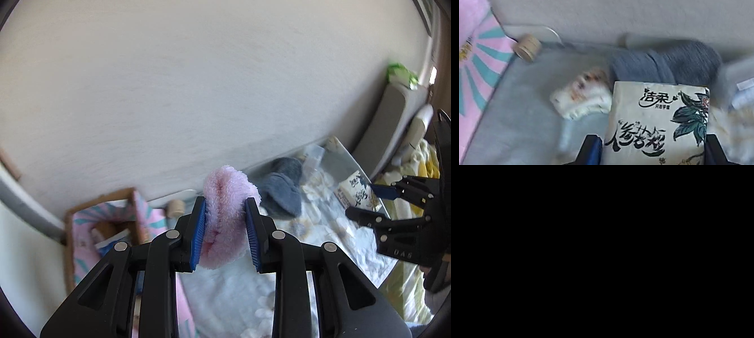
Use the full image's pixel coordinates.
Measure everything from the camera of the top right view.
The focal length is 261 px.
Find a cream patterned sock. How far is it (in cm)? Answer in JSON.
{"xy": [580, 95], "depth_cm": 28.4}
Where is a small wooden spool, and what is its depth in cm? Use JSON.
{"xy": [527, 47], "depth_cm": 34.7}
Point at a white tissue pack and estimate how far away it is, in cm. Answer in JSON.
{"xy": [657, 142], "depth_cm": 10.8}
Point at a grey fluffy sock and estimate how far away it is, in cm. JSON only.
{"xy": [666, 58], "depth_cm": 27.8}
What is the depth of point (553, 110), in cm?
30.3
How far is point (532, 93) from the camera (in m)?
0.32
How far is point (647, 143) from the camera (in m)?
0.11
